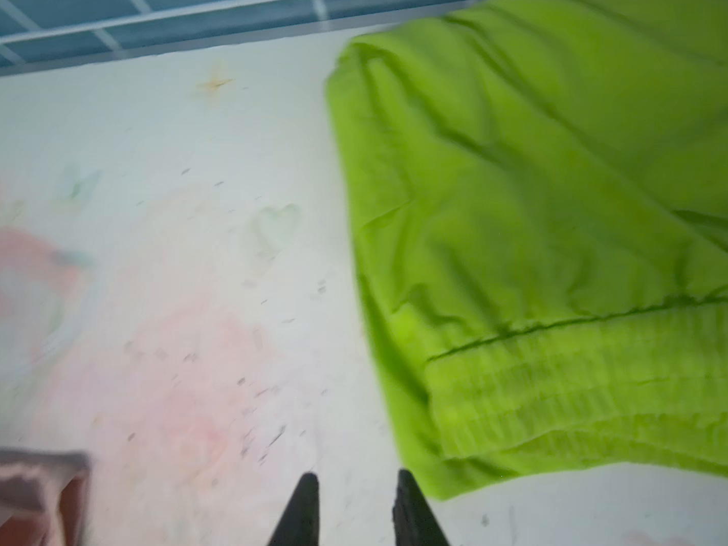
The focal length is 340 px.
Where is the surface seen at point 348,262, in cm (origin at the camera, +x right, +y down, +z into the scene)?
(-1.1, -0.6, 24.7)

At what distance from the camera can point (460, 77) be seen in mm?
202

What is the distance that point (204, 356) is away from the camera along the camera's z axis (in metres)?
0.249

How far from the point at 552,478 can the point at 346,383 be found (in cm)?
13.1

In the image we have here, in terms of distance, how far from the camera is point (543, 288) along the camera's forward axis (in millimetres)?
182

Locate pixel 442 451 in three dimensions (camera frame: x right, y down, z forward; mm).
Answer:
(42, 90, 183)

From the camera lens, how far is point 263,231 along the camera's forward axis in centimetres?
26.3

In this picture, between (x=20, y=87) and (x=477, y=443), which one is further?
(x=20, y=87)

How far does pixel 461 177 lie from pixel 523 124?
4.1 cm

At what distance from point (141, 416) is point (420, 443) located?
20.4 centimetres

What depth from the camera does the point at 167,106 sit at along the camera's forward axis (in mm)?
303

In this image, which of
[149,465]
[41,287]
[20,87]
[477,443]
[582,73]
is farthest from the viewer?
[20,87]

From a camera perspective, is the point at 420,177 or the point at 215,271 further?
the point at 215,271

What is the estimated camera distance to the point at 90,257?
0.284m

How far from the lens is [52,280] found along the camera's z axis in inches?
11.23

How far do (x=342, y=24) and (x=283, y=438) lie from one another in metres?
0.308

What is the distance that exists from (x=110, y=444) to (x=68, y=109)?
0.949ft

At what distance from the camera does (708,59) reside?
181mm

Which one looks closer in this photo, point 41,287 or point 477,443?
point 477,443

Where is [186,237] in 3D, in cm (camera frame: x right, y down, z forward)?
(-14.2, -2.6, 27.3)

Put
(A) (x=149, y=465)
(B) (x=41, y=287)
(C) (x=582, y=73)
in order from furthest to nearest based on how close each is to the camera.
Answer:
(B) (x=41, y=287) → (A) (x=149, y=465) → (C) (x=582, y=73)

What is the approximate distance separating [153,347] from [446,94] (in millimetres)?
262

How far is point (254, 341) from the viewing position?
0.806 feet
